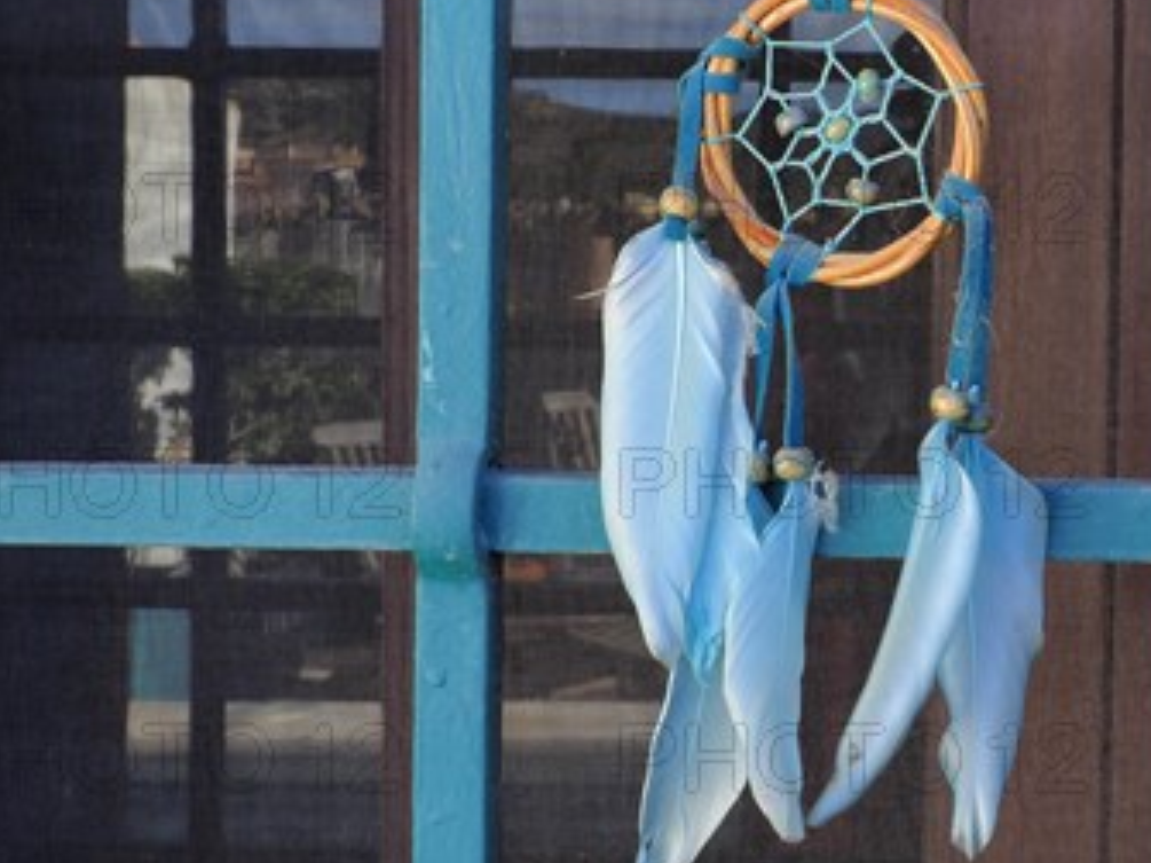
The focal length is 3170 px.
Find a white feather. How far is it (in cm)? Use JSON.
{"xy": [671, 421], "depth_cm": 85.8}
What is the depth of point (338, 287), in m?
1.207
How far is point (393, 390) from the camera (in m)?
1.219
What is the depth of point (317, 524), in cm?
86.7
